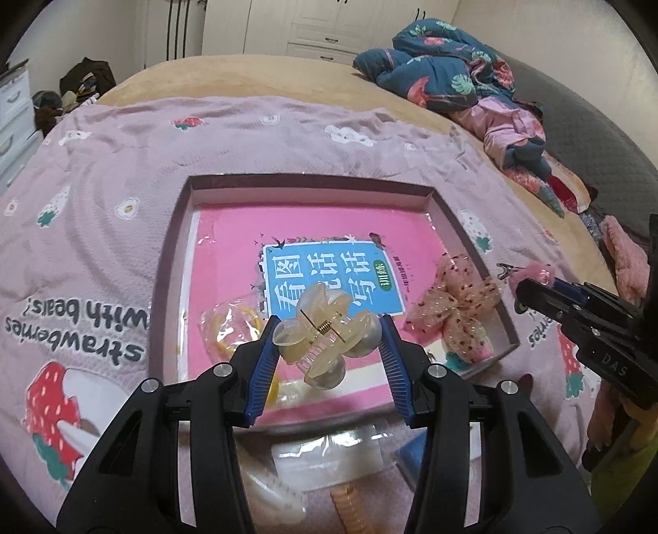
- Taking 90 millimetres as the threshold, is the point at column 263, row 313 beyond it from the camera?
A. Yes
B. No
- A
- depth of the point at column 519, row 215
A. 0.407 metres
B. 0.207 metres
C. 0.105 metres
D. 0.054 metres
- A
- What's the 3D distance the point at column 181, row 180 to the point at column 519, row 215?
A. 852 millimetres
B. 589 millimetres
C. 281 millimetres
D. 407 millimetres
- B
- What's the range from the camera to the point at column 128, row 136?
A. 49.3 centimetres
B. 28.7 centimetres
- B
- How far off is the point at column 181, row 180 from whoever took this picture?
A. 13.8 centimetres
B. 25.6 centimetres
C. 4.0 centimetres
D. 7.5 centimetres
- B
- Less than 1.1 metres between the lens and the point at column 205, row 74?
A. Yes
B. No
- A
